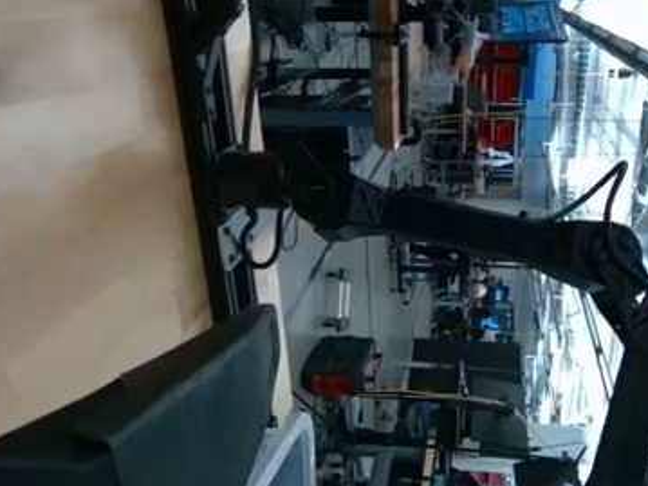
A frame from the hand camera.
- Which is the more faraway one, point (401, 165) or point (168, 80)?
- point (401, 165)
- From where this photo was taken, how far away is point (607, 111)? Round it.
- 4.4 m
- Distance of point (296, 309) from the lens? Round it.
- 3.5 m
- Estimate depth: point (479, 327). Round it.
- 4.7 m
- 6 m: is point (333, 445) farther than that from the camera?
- no
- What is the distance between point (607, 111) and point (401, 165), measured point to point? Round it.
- 1.7 m
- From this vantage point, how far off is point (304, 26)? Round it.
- 2.8 m
